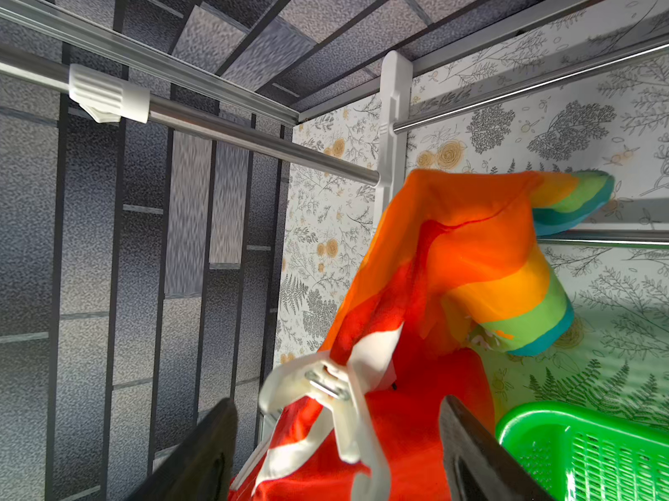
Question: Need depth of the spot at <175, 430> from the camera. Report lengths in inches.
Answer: Close to 26.9 inches.

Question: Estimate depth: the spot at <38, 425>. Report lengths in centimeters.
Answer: Maybe 52.2 centimeters.

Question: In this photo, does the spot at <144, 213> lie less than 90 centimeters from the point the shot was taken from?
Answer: yes

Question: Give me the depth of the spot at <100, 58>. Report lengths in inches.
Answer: I'd estimate 20.8 inches.

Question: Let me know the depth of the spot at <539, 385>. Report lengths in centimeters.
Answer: Close to 32.6 centimeters.

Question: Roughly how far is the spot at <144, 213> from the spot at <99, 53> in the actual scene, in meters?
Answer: Close to 0.280 meters.

